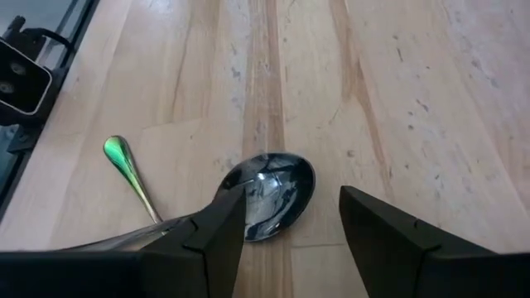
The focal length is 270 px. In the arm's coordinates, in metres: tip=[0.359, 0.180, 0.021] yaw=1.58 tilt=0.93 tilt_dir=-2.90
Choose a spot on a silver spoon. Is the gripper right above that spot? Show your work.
Silver spoon: pixel (269, 194)
Going straight down, the gripper lands at: (296, 202)
Gap right in the picture: about -0.011 m
Gap up in the picture: about 0.004 m
Picture right, in the arm's axes = (cos(yaw), sin(yaw)) = (cos(1.58), sin(1.58)) = (-0.009, 1.000)
Picture up, in the arm's axes = (-sin(yaw), cos(yaw)) = (-1.000, -0.009)
Move = gap right * picture right + gap up * picture up = -0.011 * (-0.009, 1.000) + 0.004 * (-1.000, -0.009) = (-0.004, -0.011) m
New position = tip + move = (0.359, 0.180) + (-0.004, -0.011) = (0.355, 0.169) m
Length of the move = sqrt((-0.004)^2 + (-0.011)^2) = 0.012 m
Lined up (within 0.02 m)? 0.012 < 0.02, so yes
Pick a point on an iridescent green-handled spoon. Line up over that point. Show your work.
Iridescent green-handled spoon: pixel (127, 169)
Going straight down, the gripper lands at: (296, 202)
Gap right in the picture: about -0.100 m
Gap up in the picture: about 0.031 m
Picture right, in the arm's axes = (cos(yaw), sin(yaw)) = (cos(1.58), sin(1.58)) = (-0.009, 1.000)
Picture up, in the arm's axes = (-sin(yaw), cos(yaw)) = (-1.000, -0.009)
Move = gap right * picture right + gap up * picture up = -0.100 * (-0.009, 1.000) + 0.031 * (-1.000, -0.009) = (-0.030, -0.100) m
New position = tip + move = (0.359, 0.180) + (-0.030, -0.100) = (0.329, 0.080) m
Length of the move = sqrt((-0.030)^2 + (-0.100)^2) = 0.104 m
Lined up before moving (within 0.02 m)? 0.104 >= 0.02, so no
